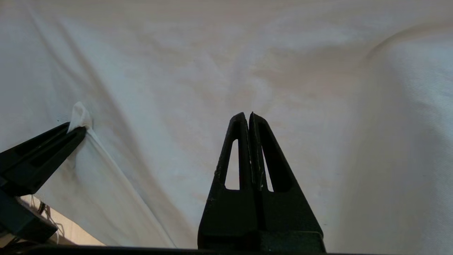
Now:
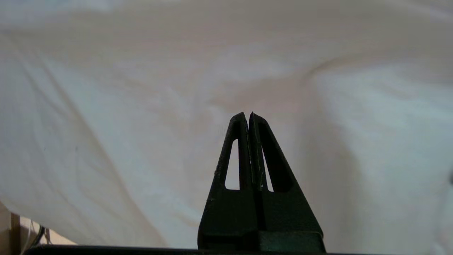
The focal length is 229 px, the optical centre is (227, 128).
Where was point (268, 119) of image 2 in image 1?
[321, 96]
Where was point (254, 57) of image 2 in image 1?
[313, 23]
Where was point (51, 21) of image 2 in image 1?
out of view
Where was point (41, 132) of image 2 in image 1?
[55, 102]
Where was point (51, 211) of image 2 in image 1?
[62, 188]
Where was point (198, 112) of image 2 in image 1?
[238, 85]
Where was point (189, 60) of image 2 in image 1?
[233, 25]
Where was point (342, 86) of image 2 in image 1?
[417, 60]
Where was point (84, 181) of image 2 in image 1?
[101, 158]
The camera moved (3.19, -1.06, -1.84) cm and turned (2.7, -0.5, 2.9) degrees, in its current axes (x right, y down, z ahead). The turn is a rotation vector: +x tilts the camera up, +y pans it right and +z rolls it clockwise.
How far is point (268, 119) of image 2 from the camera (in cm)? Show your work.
In image 1: (321, 96)
Lens distortion: small
Without the rotation = (321, 96) rotated by (-2.7, 0.5, -2.9) degrees = (321, 102)
Shift in x = 321 − 268 = 53 px
Pixels from centre = 321 − 227 = 94 px
Depth = (focal length × move right − pixels from centre × move ahead) ÷ shift = (229 × 3.19 − 94 × (-1.84)) ÷ 53 = (730.51 − (-172.96)) ÷ 53 = 903.47 ÷ 53 = 17.0 cm
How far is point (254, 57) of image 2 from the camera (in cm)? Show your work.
In image 1: (313, 23)
Lens distortion: small
Without the rotation = (313, 23) rotated by (-2.7, 0.5, -2.9) degrees = (308, 31)
Shift in x = 308 − 254 = 54 px
Pixels from centre = 308 − 227 = 81 px
Depth = (focal length × move right − pixels from centre × move ahead) ÷ shift = (229 × 3.19 − 81 × (-1.84)) ÷ 54 = (730.51 − (-149.04)) ÷ 54 = 879.55 ÷ 54 = 16.3 cm
